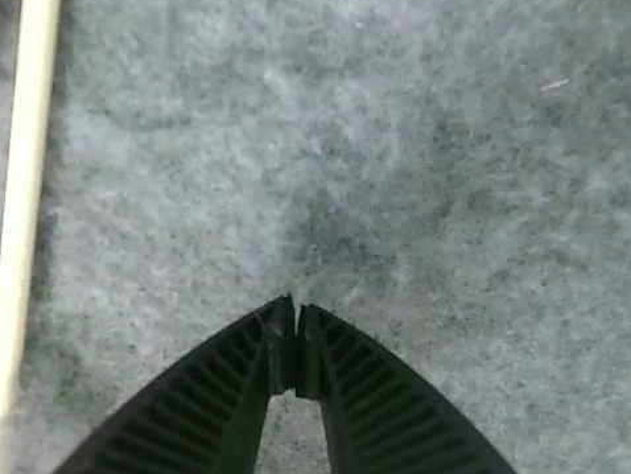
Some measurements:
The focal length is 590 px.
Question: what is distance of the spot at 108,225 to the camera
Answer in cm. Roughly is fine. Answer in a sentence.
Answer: It's 12 cm away.

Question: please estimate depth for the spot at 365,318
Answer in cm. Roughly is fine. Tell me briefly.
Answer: Somewhere near 13 cm.

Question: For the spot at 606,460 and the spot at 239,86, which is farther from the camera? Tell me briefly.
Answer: Farther: the spot at 606,460

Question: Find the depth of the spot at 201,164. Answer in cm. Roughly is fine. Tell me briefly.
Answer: Roughly 12 cm.

